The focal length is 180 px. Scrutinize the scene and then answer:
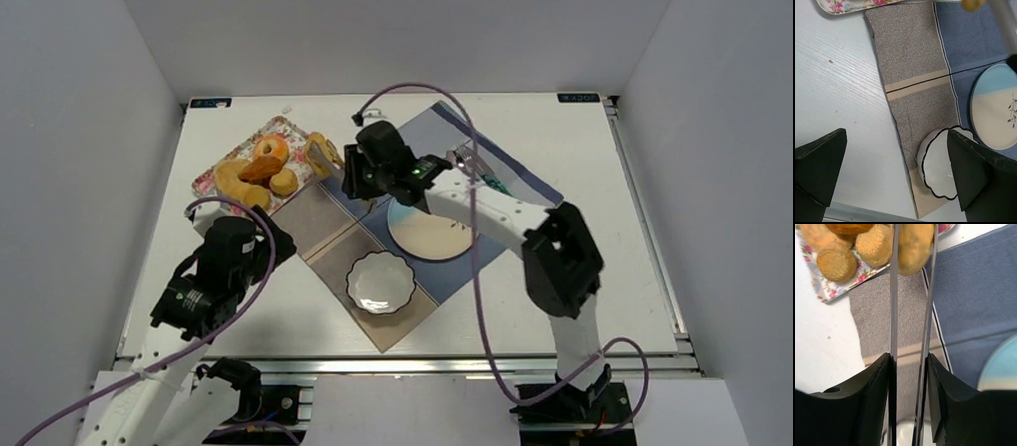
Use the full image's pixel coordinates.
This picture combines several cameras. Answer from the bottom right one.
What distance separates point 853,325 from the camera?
34.9 centimetres

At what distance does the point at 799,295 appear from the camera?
1.328ft

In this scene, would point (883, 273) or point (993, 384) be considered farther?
point (883, 273)

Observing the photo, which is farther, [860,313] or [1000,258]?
[860,313]

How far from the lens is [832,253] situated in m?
0.31

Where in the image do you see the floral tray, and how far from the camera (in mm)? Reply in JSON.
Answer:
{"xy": [819, 293], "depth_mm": 368}

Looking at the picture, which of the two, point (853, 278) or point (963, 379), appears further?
point (853, 278)

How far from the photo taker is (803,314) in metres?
0.40

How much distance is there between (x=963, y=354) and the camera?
26.8 cm

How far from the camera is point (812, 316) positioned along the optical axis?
0.39 m

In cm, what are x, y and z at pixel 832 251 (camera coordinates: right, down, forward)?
(-12.1, -13.8, 30.4)

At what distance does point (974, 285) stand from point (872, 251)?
16.5cm

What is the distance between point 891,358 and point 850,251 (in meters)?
0.25

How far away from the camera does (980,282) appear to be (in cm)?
26.2

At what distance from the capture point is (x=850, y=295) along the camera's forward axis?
339mm

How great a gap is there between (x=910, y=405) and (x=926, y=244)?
0.782 ft

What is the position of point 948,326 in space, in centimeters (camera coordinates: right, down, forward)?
(6.6, -1.3, 27.8)

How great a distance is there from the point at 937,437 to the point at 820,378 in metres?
0.35
